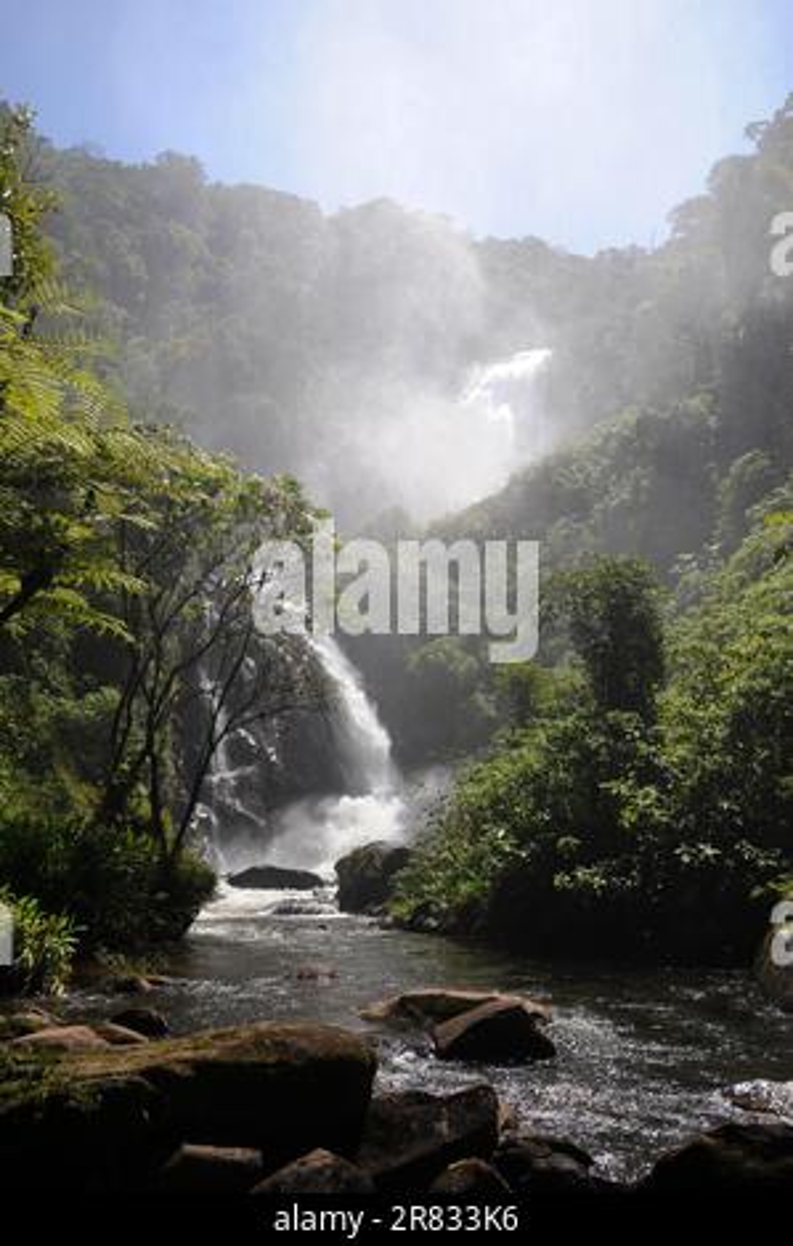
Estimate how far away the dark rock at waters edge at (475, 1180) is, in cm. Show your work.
Edges: (431, 1186), (510, 1189)
Physical size ≈ 39.3 cm
Size in pixels = √((510 - 431)² + (1189 - 1186)²) = 79 px
Focal length ≈ 1000 px
Depth = focal length × physical size / size in pixels = 1000 × 39.3 / 79 = 497.5 cm
